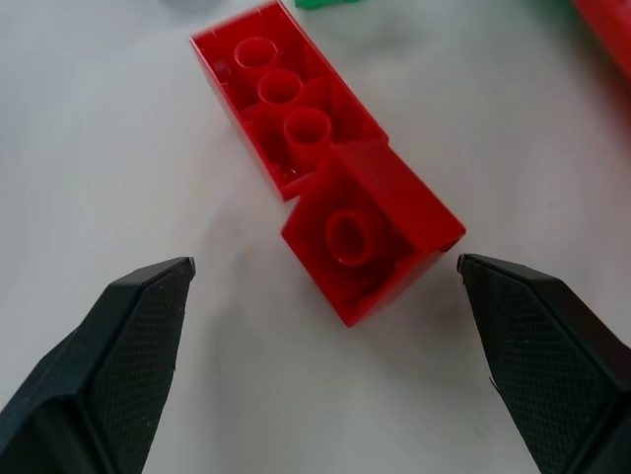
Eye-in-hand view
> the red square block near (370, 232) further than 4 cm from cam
yes
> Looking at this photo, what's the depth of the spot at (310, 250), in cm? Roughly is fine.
11 cm
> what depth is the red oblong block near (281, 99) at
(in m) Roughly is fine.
0.11 m
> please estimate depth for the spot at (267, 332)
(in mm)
112 mm
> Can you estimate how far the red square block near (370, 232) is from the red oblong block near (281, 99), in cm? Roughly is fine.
5 cm
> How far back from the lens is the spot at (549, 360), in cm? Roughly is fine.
7 cm
